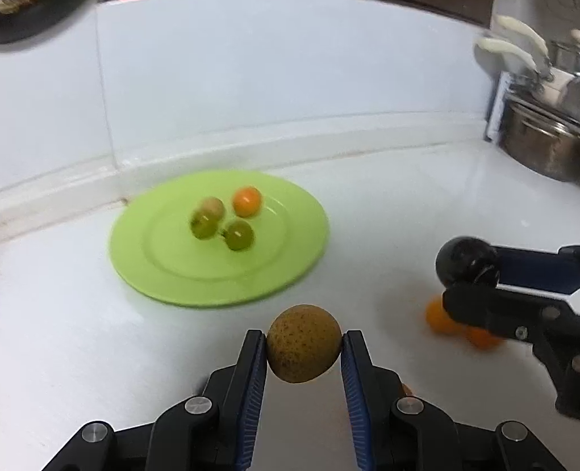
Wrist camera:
foreground pick, the brown speckled fruit at pixel (303,344) vs the green plate at pixel (171,270) = brown speckled fruit
sensor-to-surface at (175,63) distance (centimetres) = 35.6
the surface at (119,469) range from camera (centimetres) = 6.0
the surface at (144,263) camera depth (centimetres) = 29.9
farther from camera (the surface at (111,403) vs the surface at (391,298)) = surface at (391,298)
depth of the surface at (101,397) (centimetres) = 20.2
distance from camera to the surface at (434,436) (centimetres) = 6.2
straight-line distance the green plate at pixel (171,270) to the surface at (434,436) (centimetres) = 27.8
